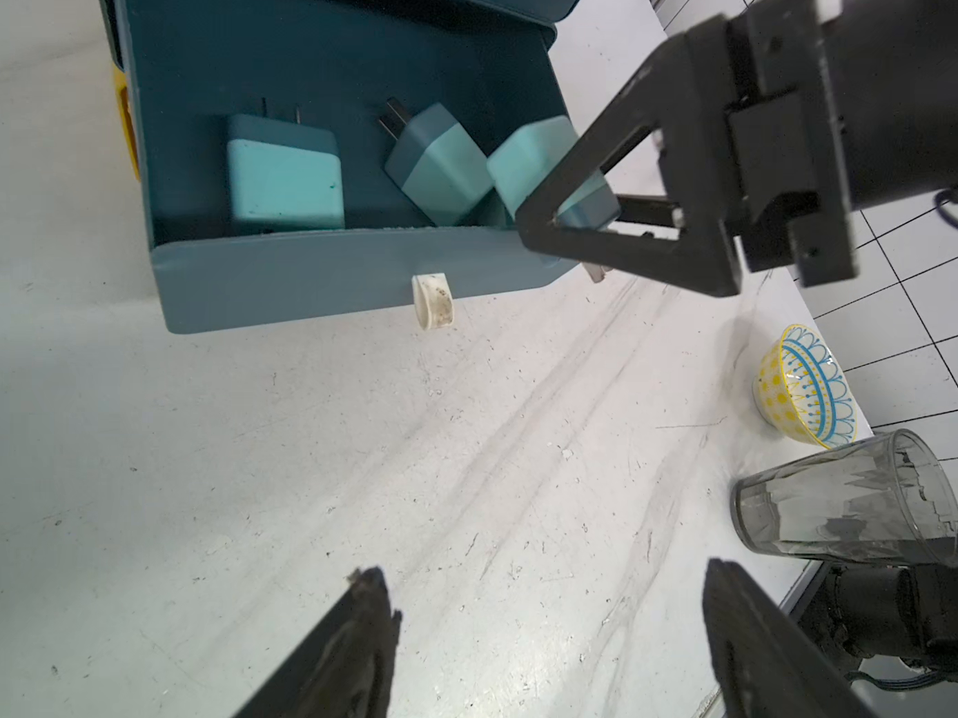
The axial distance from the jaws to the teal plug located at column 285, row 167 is 8.9cm.
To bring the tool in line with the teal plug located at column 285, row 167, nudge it left.
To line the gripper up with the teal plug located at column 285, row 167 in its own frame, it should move 8.0cm to the left and 6.2cm up.
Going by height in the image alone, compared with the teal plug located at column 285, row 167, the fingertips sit lower.
